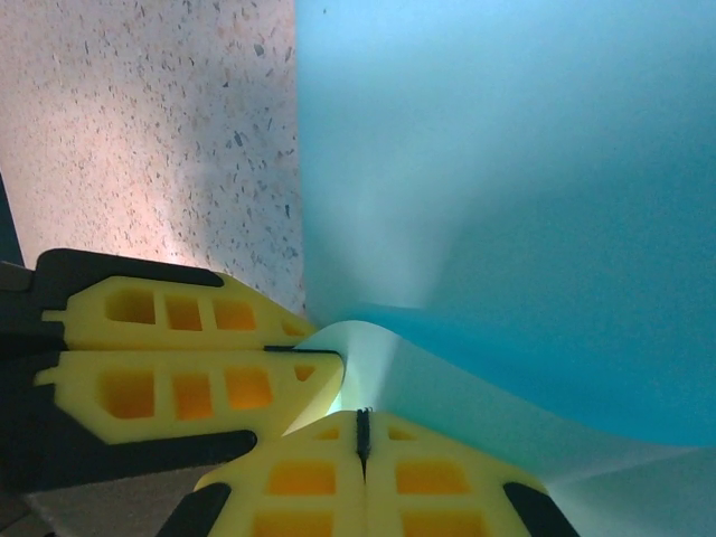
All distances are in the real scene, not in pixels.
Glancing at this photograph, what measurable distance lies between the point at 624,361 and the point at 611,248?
0.018 m

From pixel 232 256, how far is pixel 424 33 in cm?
9.8

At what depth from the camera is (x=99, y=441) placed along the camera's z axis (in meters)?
0.072

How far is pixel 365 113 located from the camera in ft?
0.306

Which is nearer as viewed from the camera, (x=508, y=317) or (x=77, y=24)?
(x=508, y=317)

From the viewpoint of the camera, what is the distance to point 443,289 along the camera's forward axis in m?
0.089

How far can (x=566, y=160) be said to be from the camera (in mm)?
67

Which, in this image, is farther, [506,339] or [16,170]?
[16,170]

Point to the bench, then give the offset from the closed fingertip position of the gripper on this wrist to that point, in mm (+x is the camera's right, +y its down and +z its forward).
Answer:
(145, 123), offset (-88, -95, 83)

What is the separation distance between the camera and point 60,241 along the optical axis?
1.145ft

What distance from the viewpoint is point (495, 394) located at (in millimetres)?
81

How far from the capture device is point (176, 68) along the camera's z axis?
14.8 cm

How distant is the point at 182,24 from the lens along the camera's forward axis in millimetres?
138

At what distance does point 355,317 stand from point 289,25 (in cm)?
7.2

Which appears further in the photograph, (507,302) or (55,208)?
(55,208)

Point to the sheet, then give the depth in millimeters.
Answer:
[503,168], 74 millimeters

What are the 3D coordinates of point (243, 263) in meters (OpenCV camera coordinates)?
(-0.039, -0.003, 0.145)

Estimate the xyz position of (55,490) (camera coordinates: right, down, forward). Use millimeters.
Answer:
(-45, 32, 64)

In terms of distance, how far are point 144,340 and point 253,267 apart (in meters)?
0.054
